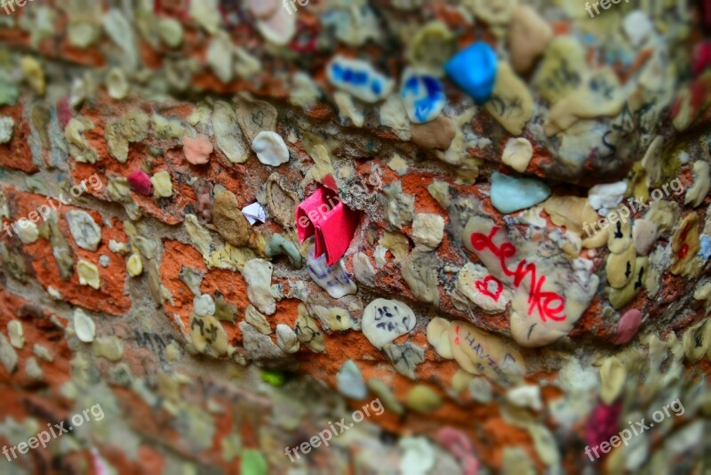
Where along the depth axis is the beige gum wad located at [520, 293], counting from the camera, in centimeters?
59.6 cm
Which one is more distant from the lens: the light blue gum piece located at [475, 70] or the red folded paper located at [326, 224]?
The red folded paper
What's the red folded paper located at [326, 224]'s width, in centimeters?
3.4 cm
Length of the beige gum wad located at [520, 293] (longest side), in centimeters?
7.3 cm
Is the breadth of the light blue gum piece located at [475, 70] smaller than 5 cm?
Yes
What's the spatial distance between the beige gum wad located at [520, 293] and the light blue gum piece located at [475, 70], in centimeters?
11.5 cm
